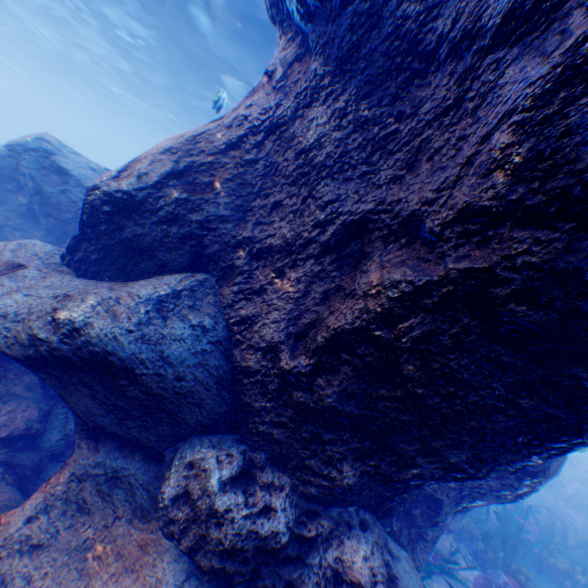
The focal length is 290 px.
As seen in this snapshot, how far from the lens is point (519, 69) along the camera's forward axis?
1.90 meters

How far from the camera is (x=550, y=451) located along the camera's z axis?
2.36 metres

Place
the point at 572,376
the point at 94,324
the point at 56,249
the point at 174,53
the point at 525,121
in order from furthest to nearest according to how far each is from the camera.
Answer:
1. the point at 174,53
2. the point at 56,249
3. the point at 94,324
4. the point at 572,376
5. the point at 525,121

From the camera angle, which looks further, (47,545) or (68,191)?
(68,191)

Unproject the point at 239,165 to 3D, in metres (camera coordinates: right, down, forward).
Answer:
(-0.74, -1.73, 3.97)

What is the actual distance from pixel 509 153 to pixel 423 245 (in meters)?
0.85

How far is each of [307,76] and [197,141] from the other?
5.55 ft

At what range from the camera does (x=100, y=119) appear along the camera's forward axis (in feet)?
149

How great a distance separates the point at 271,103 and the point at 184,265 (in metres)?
2.50

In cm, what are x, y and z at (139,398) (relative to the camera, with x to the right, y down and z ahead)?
(-172, 116, 326)

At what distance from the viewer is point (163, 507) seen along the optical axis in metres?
3.04

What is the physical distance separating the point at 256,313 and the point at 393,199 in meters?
1.96

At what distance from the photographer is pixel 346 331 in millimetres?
2770

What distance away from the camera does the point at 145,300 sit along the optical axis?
11.3 feet

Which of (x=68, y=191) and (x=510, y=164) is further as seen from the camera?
(x=68, y=191)

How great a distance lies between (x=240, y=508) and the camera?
2.89 metres

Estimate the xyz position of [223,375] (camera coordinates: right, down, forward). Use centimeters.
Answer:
(-85, 98, 354)

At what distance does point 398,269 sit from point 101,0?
2114 cm

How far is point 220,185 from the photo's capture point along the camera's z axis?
3949 millimetres

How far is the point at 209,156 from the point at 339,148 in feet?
6.05

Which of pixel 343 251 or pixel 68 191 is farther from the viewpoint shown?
pixel 68 191

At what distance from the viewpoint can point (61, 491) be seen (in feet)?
11.4

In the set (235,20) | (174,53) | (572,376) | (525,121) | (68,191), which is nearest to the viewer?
(525,121)
